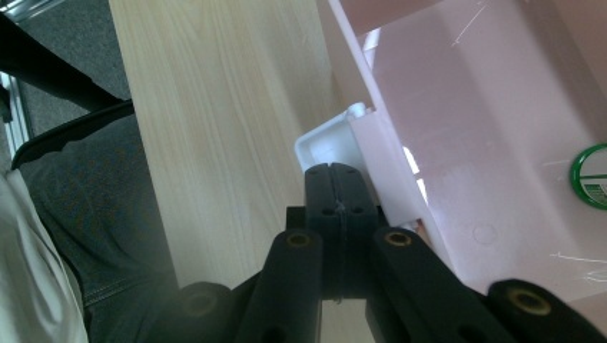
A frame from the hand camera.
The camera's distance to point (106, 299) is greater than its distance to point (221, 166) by 8.4 centimeters.
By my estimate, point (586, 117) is 18.7 centimeters from the camera.
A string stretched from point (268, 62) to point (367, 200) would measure 17.4 centimeters.
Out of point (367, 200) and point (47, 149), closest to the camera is point (367, 200).
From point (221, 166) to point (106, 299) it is 21.1 centimeters.
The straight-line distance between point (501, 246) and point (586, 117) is 9.3 centimeters.
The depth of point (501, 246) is 19.0 centimeters.
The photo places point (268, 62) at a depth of 23.0 centimeters.
